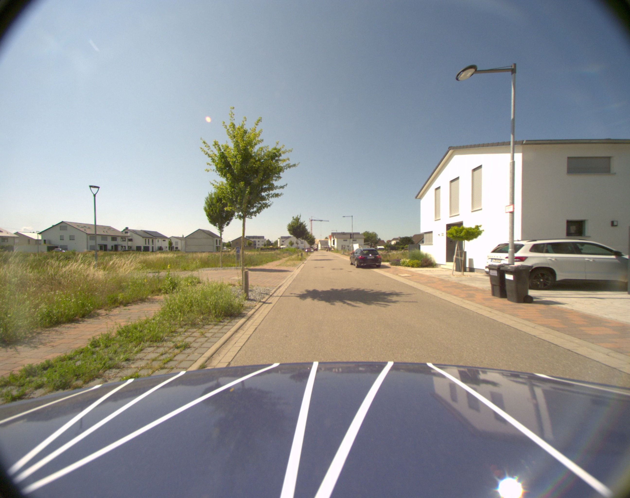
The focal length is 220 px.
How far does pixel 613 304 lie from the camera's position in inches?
224

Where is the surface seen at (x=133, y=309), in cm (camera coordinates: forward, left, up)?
(576, 475, -152)

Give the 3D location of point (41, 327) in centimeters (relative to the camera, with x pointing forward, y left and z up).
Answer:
(408, 507, -139)

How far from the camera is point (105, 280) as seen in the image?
8.28 meters

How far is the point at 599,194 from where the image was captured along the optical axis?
9074 mm

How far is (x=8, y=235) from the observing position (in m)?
71.6

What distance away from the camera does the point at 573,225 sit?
9.29 m

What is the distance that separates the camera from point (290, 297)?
7746 mm

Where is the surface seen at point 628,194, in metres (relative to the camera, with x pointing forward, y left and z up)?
(9.08, -12.83, 2.31)

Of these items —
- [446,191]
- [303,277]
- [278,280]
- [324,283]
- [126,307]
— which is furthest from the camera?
[446,191]

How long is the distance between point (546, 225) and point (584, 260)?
121 inches

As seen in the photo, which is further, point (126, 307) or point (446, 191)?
point (446, 191)

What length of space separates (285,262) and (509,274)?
67.5 feet

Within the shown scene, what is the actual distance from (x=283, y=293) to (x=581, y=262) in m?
9.50

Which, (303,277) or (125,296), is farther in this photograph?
(303,277)

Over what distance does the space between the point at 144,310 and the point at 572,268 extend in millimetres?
12359

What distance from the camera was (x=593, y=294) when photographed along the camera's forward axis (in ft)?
22.5

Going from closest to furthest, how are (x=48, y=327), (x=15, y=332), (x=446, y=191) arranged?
(x=15, y=332) → (x=48, y=327) → (x=446, y=191)

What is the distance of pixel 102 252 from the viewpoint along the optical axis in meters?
56.0

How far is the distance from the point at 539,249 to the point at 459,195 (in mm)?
7359

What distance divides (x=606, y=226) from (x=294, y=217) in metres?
24.6

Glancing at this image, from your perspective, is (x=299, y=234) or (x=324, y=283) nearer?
(x=324, y=283)

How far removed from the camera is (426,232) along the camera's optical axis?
680 inches
